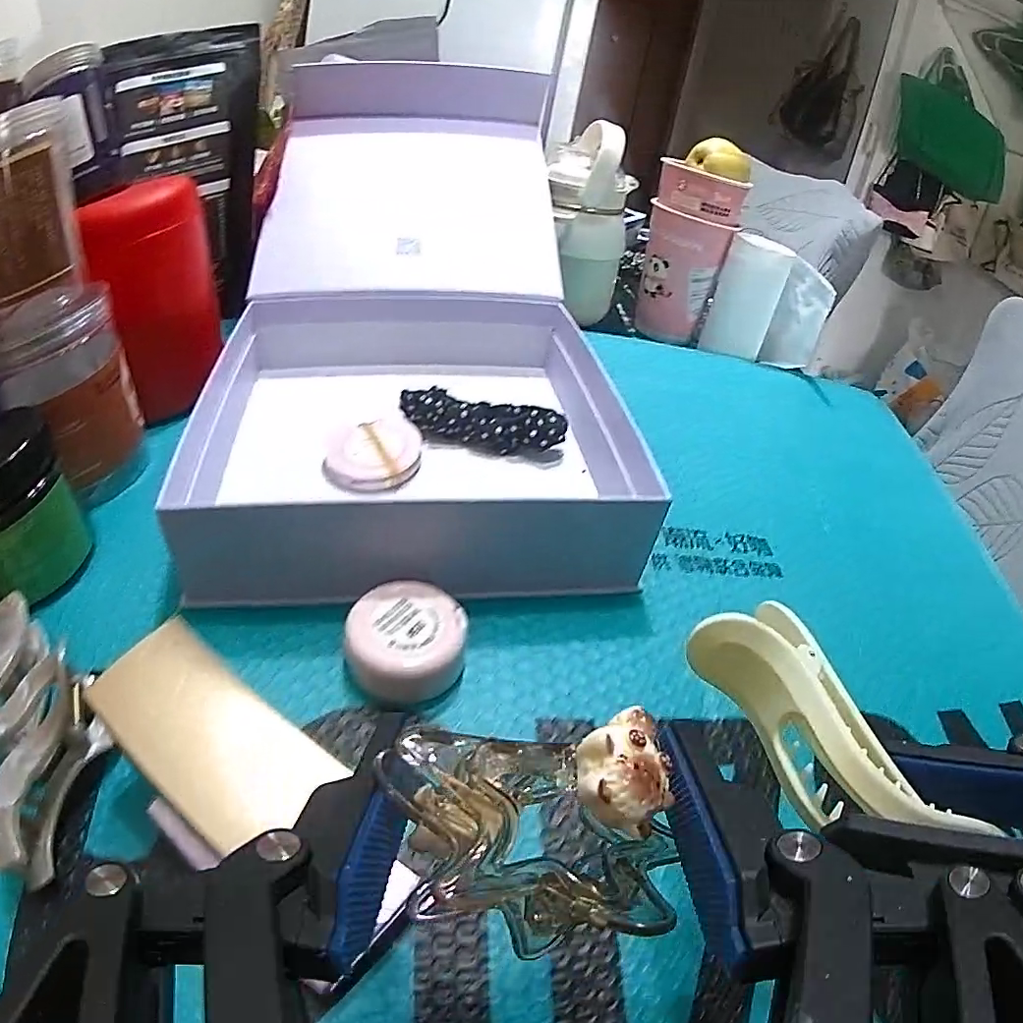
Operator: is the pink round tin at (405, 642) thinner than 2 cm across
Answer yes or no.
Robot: No
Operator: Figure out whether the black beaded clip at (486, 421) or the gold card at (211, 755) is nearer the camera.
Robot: The gold card
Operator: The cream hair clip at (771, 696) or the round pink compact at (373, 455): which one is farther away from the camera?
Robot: The round pink compact
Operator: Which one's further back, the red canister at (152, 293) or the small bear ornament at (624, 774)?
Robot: The red canister
